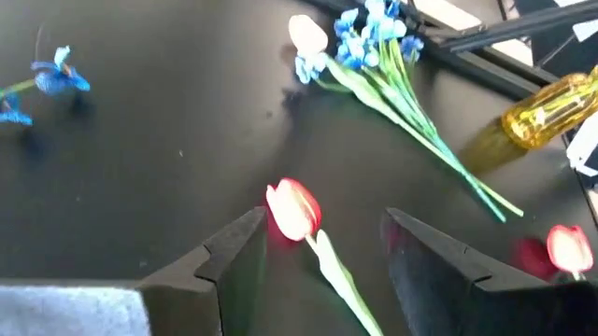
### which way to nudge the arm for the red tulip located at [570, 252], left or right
Right, that's it.

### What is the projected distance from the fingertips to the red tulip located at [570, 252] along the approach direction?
About 6.6 inches.

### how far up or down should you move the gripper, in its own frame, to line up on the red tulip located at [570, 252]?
Should be 5.1 inches down.

